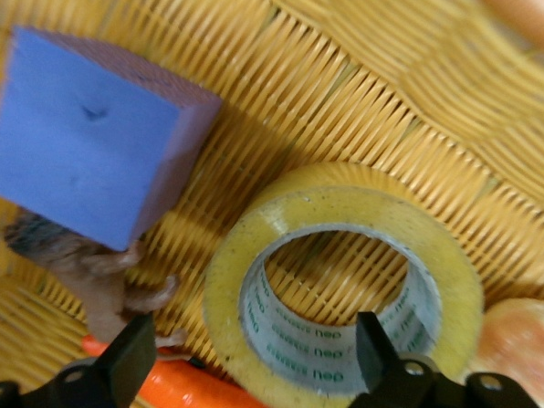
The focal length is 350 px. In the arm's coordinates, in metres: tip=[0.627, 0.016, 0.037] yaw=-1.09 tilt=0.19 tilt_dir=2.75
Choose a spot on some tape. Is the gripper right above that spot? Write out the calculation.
Tape: at (292, 361)
Where the gripper would land: (256, 318)
Error right in the picture: about 0.018 m
Error up in the picture: about -0.020 m
Picture right, in the arm's axes = (cos(yaw), sin(yaw)) = (cos(-1.09), sin(-1.09)) = (0.462, -0.887)
Picture up, in the arm's axes = (-sin(yaw), cos(yaw)) = (0.887, 0.462)
Move = error right * picture right + error up * picture up = 0.018 * (0.462, -0.887) + (-0.020) * (0.887, 0.462) = (-0.009, -0.025) m
New position = tip + move = (0.627, 0.016) + (-0.009, -0.025) = (0.618, -0.009) m
Length of the move = sqrt((-0.009)^2 + (-0.025)^2) = 0.027 m
Lined up (within 0.02 m)? 0.027 >= 0.02, so no
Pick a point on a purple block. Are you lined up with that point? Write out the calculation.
Purple block: at (98, 138)
Where the gripper would land: (256, 318)
Error right in the picture: about -0.046 m
Error up in the picture: about 0.086 m
Picture right, in the arm's axes = (cos(yaw), sin(yaw)) = (cos(-1.09), sin(-1.09)) = (0.462, -0.887)
Picture up, in the arm's axes = (-sin(yaw), cos(yaw)) = (0.887, 0.462)
Move = error right * picture right + error up * picture up = -0.046 * (0.462, -0.887) + 0.086 * (0.887, 0.462) = (0.055, 0.081) m
New position = tip + move = (0.627, 0.016) + (0.055, 0.081) = (0.682, 0.097) m
Length of the move = sqrt(0.055^2 + 0.081^2) = 0.098 m
Lined up (within 0.02 m)? 0.098 >= 0.02, so no
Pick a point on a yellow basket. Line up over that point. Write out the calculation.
Yellow basket: at (383, 69)
Where the gripper would land: (256, 318)
Error right in the picture: about 0.055 m
Error up in the picture: about 0.111 m
Picture right, in the arm's axes = (cos(yaw), sin(yaw)) = (cos(-1.09), sin(-1.09)) = (0.462, -0.887)
Picture up, in the arm's axes = (-sin(yaw), cos(yaw)) = (0.887, 0.462)
Move = error right * picture right + error up * picture up = 0.055 * (0.462, -0.887) + 0.111 * (0.887, 0.462) = (0.124, 0.002) m
New position = tip + move = (0.627, 0.016) + (0.124, 0.002) = (0.751, 0.018) m
Length of the move = sqrt(0.124^2 + 0.002^2) = 0.124 m
Lined up already (within 0.02 m)? 0.124 >= 0.02, so no
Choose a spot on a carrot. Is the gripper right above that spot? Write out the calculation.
Carrot: at (174, 384)
Where the gripper would land: (256, 318)
Error right in the picture: about -0.050 m
Error up in the picture: about -0.052 m
Picture right, in the arm's axes = (cos(yaw), sin(yaw)) = (cos(-1.09), sin(-1.09)) = (0.462, -0.887)
Picture up, in the arm's axes = (-sin(yaw), cos(yaw)) = (0.887, 0.462)
Move = error right * picture right + error up * picture up = -0.050 * (0.462, -0.887) + (-0.052) * (0.887, 0.462) = (-0.069, 0.020) m
New position = tip + move = (0.627, 0.016) + (-0.069, 0.020) = (0.558, 0.036) m
Length of the move = sqrt((-0.069)^2 + 0.020^2) = 0.072 m
Lined up (within 0.02 m)? 0.072 >= 0.02, so no
